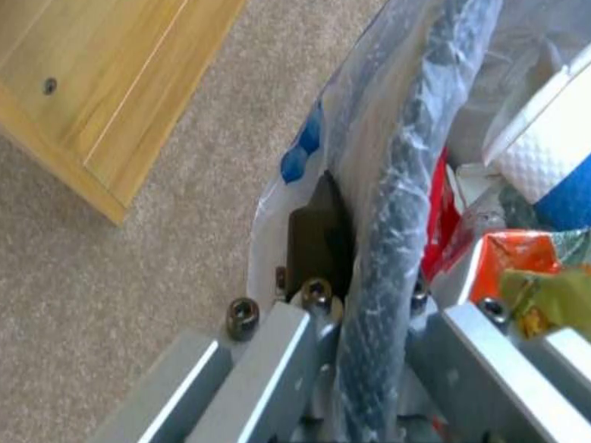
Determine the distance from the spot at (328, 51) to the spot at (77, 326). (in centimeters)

37.0 cm.

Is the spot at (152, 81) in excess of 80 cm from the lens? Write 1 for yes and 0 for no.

0

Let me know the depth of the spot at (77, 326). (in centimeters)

39.2 cm.

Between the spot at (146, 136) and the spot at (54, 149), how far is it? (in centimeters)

10.7 cm.

